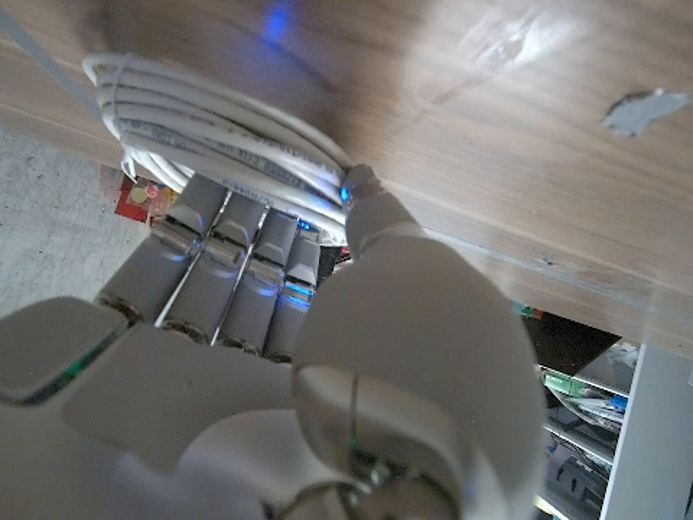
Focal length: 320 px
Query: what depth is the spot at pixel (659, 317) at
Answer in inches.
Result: 17.3
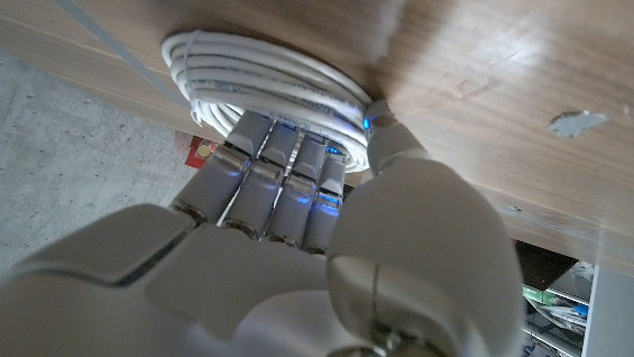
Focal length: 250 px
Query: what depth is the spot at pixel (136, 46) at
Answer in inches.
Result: 7.0
